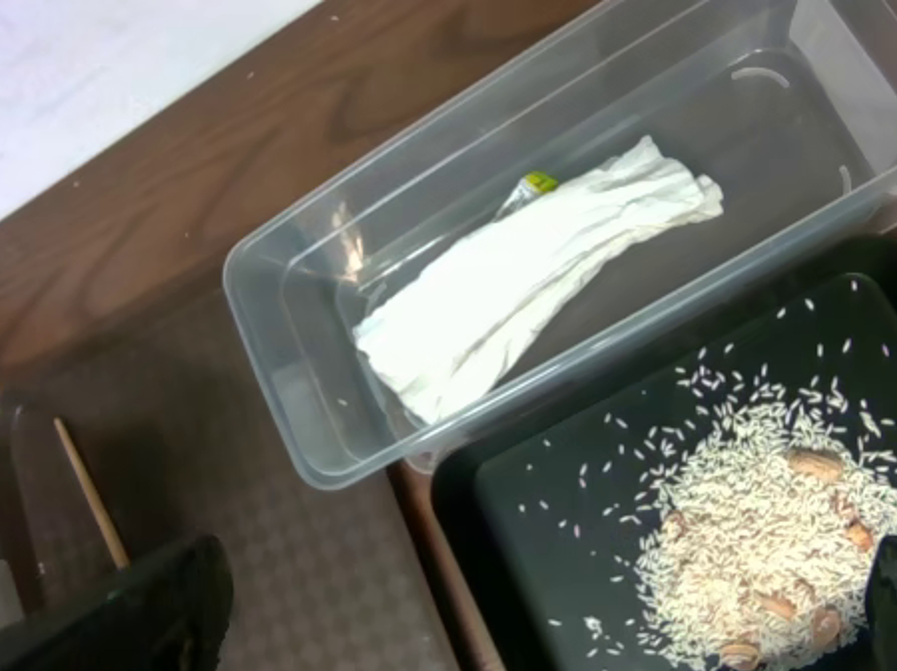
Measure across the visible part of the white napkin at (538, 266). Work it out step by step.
Physical size: about 19.5 cm
Edges: (386, 383), (676, 161)
Size in the image = sqrt((676 - 386)^2 + (383 - 161)^2) = 365 px
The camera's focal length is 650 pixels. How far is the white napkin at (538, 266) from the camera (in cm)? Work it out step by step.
Depth = focal length * physical size / size in the image = 650 * 19.5 / 365 = 34.7 cm
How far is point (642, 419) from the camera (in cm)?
35.7
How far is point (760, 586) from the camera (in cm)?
33.2
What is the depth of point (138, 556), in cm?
43.2
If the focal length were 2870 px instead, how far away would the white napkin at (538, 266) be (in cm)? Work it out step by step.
Depth = focal length * physical size / size in the image = 2870 * 19.5 / 365 = 153.3 cm
